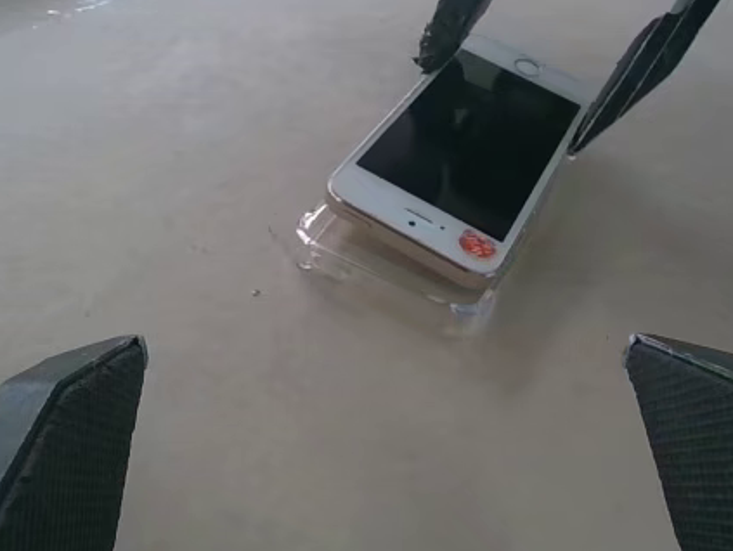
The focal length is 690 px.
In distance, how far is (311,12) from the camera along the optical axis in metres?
0.30

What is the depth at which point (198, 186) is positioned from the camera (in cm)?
21.0

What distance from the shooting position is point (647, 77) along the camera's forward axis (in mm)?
242

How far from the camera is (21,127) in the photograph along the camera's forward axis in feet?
0.69

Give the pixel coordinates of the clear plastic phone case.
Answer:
[343,246]

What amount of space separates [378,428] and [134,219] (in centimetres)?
9.3

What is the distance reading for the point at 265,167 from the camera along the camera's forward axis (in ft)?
0.73

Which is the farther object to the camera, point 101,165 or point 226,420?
point 101,165

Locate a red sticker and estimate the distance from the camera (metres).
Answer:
(475, 243), 0.205 metres

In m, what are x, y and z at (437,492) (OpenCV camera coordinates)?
(0.016, 0.048, 0.149)

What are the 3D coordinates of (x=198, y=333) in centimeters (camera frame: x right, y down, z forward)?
(-4.2, 1.5, 16.8)

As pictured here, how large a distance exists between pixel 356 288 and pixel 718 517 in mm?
124

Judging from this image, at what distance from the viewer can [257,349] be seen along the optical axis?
0.17 meters

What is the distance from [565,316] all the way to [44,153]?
0.16m

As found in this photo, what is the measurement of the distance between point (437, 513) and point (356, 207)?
96 mm

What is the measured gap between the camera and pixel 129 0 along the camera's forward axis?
282 millimetres

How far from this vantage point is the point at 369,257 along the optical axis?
0.665 feet

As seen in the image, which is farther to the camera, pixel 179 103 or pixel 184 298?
pixel 179 103

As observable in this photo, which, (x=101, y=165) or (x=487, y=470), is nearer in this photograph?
(x=487, y=470)
